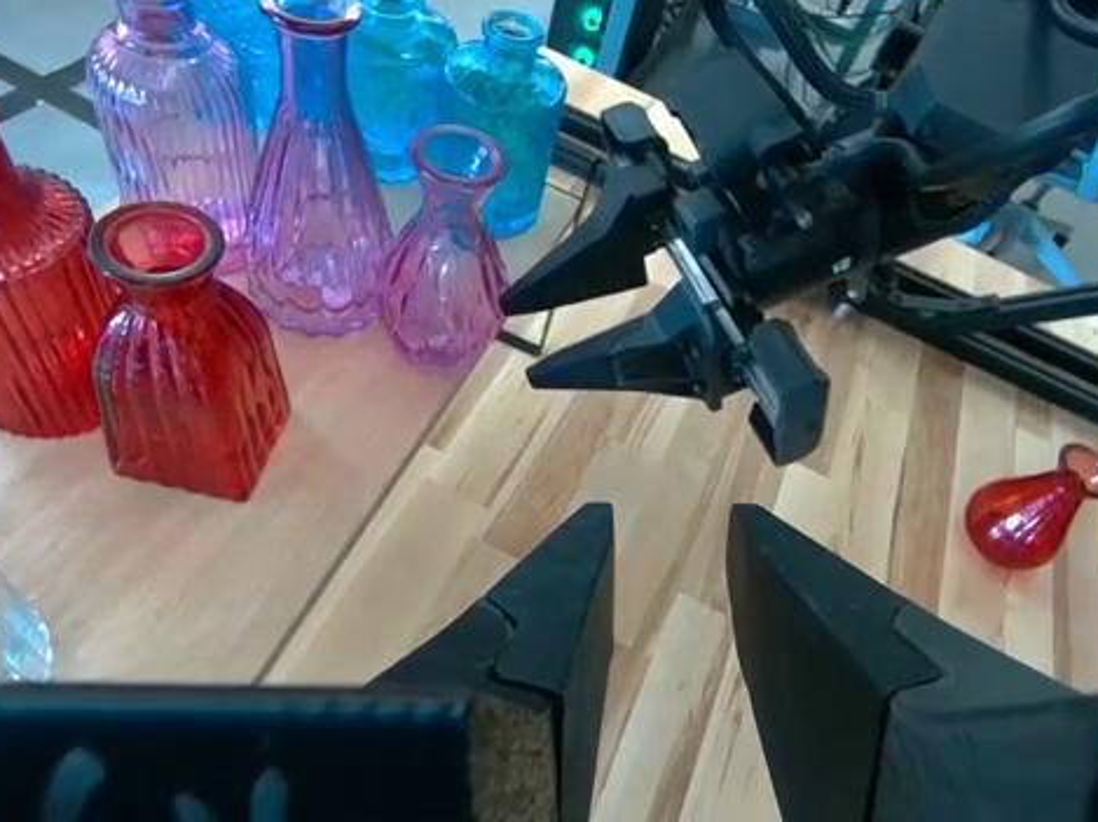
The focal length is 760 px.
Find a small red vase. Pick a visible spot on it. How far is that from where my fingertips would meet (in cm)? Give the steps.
Where the fingertips would meet: pixel (681, 539), depth ≈ 11.0 cm
Small red vase: pixel (1019, 509), depth ≈ 53.9 cm
Ahead = object depth − fingertip depth = 53.9 − 11.0 = 42.9 cm
Right of the fingertips ≈ 28.2 cm
Down from the fingertips ≈ 5.4 cm
Total distance = √(ahead² + right² + down²) = √(42.9² + 28.2² + 5.4²) = 51.6 cm
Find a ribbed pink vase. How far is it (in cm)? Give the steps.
Position in the image: (448, 275)
Edge pixels: (400, 241), (500, 252)
Apparent size = √((500 − 400)² + (252 − 241)²) = 101 px
True size ≈ 4.5 cm
Distance = focal length × true size ÷ apparent size = 760 × 4.5 ÷ 101 = 33.9 cm
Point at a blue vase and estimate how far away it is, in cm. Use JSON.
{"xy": [504, 83], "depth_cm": 36.7}
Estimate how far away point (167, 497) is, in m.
0.29
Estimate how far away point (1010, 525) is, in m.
0.55
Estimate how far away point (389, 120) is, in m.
0.40
